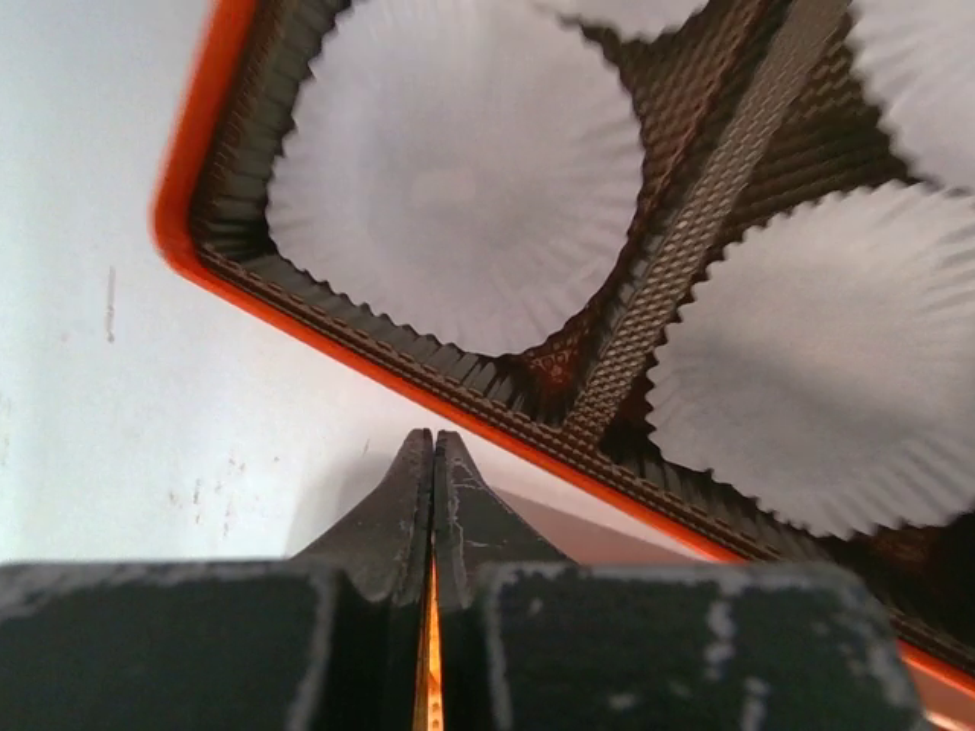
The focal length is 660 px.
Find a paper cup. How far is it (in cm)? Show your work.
Location: (863, 357)
Edges: (782, 517), (951, 195)
Apparent size = √((951 - 782)² + (517 - 195)²) = 364 px
True size ≈ 8.4 cm
Depth = focal length · true size / apparent size = 660 · 8.4 / 364 = 15.2 cm
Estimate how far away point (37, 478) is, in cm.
24.2
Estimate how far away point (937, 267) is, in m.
0.145
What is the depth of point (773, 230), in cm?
15.4
